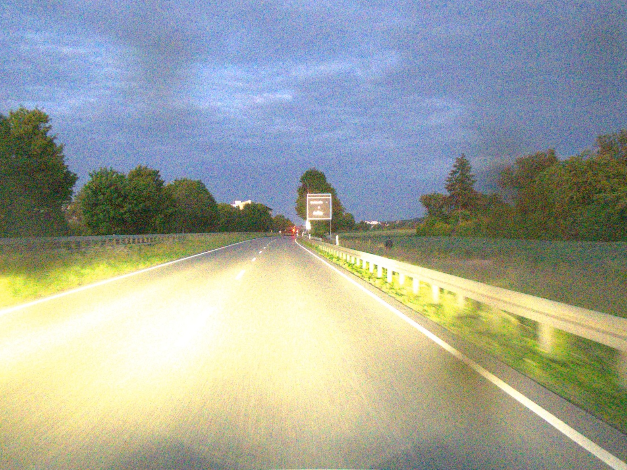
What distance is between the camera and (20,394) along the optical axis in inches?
234

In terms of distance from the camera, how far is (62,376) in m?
6.65

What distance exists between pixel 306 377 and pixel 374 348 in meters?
1.93

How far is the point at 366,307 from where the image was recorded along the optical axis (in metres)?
13.1

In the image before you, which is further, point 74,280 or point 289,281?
point 289,281

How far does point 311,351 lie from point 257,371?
4.63 feet

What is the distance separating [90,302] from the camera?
13.2 meters

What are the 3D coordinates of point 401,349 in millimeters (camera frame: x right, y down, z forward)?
(1159, 1430, 8580)

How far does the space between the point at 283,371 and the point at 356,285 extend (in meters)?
11.6

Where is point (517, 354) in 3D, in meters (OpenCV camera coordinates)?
(2.65, 1.48, 8.56)

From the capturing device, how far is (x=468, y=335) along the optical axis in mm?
9827

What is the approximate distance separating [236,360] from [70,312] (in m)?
5.16

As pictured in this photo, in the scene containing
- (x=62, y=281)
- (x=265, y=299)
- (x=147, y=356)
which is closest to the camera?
(x=147, y=356)

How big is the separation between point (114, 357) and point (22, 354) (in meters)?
1.14

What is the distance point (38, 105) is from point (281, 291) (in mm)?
43766

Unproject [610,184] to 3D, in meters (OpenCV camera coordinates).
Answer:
(36.03, -5.91, 79.95)

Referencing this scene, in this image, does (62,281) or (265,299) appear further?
(62,281)

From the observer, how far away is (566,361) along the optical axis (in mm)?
8239

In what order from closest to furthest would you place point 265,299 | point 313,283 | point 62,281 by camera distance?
point 265,299 < point 62,281 < point 313,283

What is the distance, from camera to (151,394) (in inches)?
240

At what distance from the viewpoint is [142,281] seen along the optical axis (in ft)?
59.9

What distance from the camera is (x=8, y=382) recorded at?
6408 millimetres
